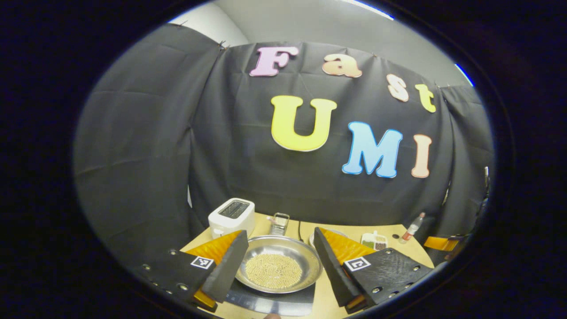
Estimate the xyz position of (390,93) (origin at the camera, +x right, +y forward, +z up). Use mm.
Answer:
(639, 559, 468)

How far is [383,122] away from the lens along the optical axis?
0.606m

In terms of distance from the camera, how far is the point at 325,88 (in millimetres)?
625

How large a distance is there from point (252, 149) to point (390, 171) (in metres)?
0.803

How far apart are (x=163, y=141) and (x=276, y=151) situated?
72.3cm

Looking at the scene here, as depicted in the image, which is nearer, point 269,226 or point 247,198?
point 269,226

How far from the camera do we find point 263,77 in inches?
25.87

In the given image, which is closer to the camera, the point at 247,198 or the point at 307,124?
the point at 307,124

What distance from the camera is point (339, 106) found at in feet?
2.080

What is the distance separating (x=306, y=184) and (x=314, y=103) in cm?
47.5

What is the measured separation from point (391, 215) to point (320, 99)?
94.6 centimetres

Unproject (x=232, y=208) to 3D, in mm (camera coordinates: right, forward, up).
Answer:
(-212, 541, -215)

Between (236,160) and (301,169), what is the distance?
14.20 inches

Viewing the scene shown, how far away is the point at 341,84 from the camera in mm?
606

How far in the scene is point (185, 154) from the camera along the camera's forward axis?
794mm

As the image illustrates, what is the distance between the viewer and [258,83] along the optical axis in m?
0.668

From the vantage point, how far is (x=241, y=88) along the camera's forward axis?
68.5cm

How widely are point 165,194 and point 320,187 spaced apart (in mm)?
973

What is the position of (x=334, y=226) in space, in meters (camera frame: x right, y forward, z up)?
(0.293, 0.695, -0.410)

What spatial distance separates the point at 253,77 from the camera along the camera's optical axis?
66.5 centimetres
